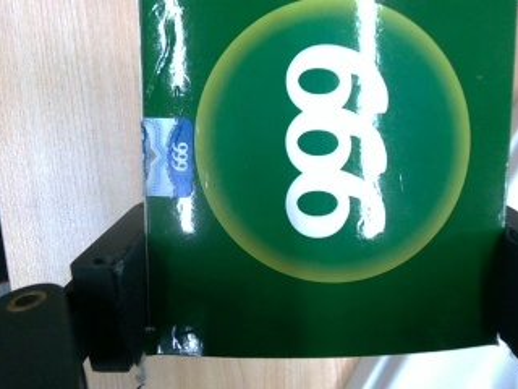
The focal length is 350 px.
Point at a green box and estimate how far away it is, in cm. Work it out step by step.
Position in the image: (327, 102)
Edge pixels: (146, 178), (504, 178)
Span in pixels = 504 - 146 = 358 px
True span ≈ 7.8 cm
Depth = focal length · true span / span in pixels = 350 · 7.8 / 358 = 7.6 cm
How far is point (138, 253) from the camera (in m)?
0.074
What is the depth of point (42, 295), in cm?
6.3
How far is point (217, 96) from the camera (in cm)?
7.4
